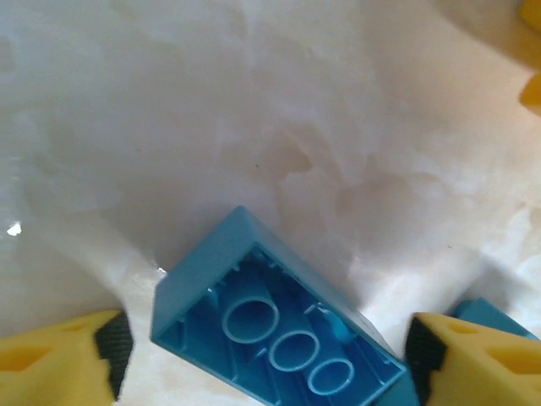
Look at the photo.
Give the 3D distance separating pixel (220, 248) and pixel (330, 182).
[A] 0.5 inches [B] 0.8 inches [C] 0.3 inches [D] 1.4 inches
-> [D] 1.4 inches
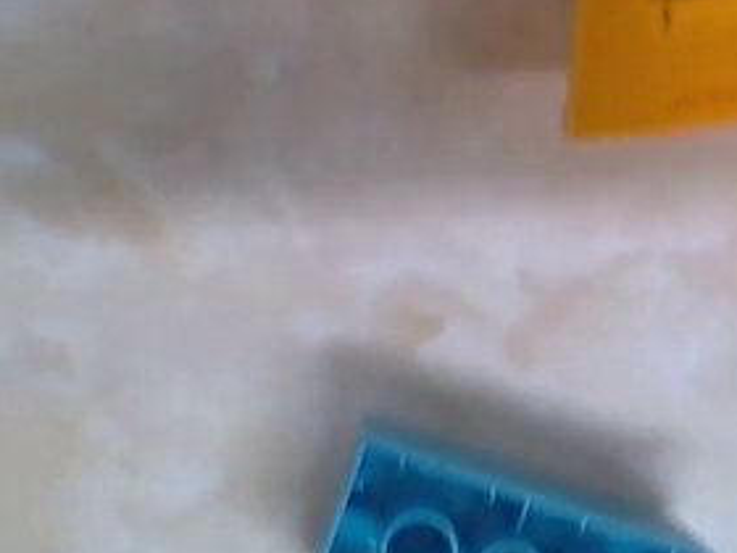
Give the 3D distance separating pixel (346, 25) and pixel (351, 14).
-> 0.1 inches
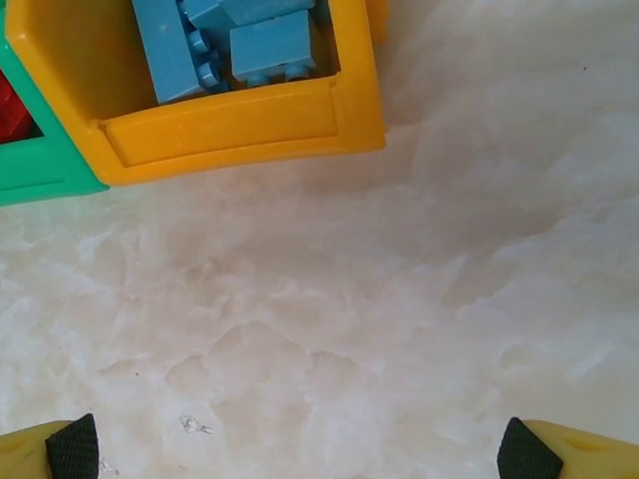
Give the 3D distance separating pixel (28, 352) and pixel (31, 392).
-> 0.8 inches
